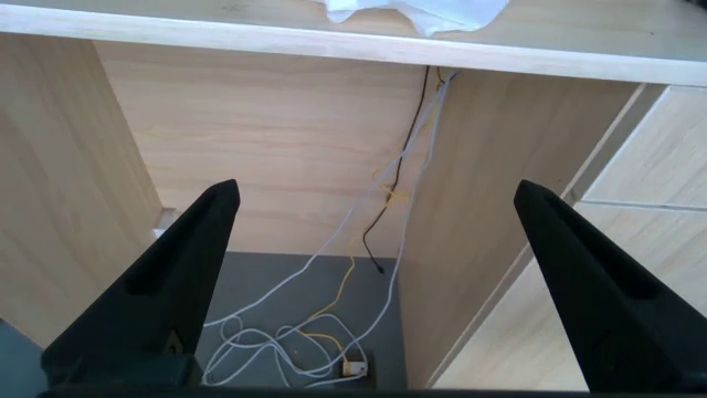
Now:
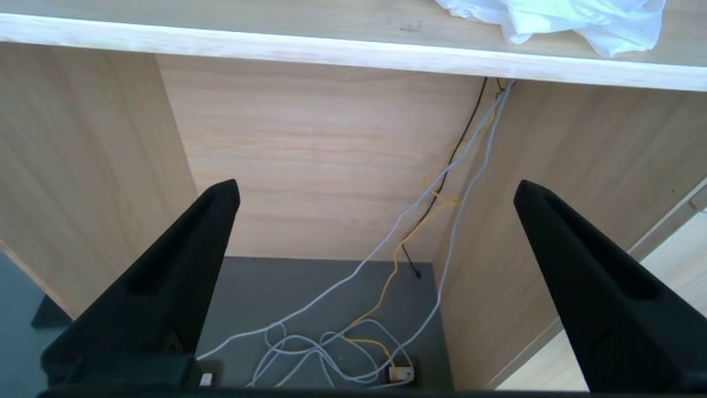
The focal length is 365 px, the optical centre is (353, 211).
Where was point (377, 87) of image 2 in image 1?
[320, 80]
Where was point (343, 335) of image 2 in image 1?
[299, 329]
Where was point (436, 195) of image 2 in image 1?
[388, 189]
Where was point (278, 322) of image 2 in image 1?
[233, 315]
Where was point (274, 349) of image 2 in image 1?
[229, 343]
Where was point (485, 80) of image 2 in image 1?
[427, 72]
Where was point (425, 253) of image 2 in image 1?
[386, 249]
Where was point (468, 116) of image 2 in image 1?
[415, 109]
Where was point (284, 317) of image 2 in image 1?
[238, 310]
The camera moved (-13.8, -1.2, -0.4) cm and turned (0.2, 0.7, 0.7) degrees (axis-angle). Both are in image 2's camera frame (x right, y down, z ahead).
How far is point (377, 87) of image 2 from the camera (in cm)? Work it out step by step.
In image 1: (320, 80)
Lens distortion: small
With the camera's turn undone = (320, 80) rotated by (-0.2, -0.7, -0.7) degrees = (314, 82)
Disparity in x = 314 − 377 = -63 px
Pixels from centre = 314 − 353 = -39 px
Depth = (focal length × move right − pixels from centre × move ahead) ÷ disparity = (365 × (-13.8) − (-39) × (-0.4)) ÷ (-63) = (-5037 − 15.6) ÷ (-63) = -5052.6 ÷ (-63) = 80.2 cm
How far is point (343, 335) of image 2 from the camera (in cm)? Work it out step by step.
In image 1: (299, 329)
Lens distortion: small
With the camera's turn undone = (299, 329) rotated by (-0.2, -0.7, -0.7) degrees = (296, 331)
Disparity in x = 296 − 343 = -47 px
Pixels from centre = 296 − 353 = -57 px
Depth = (focal length × move right − pixels from centre × move ahead) ÷ disparity = (365 × (-13.8) − (-57) × (-0.4)) ÷ (-47) = (-5037 − 22.8) ÷ (-47) = -5059.8 ÷ (-47) = 107.7 cm
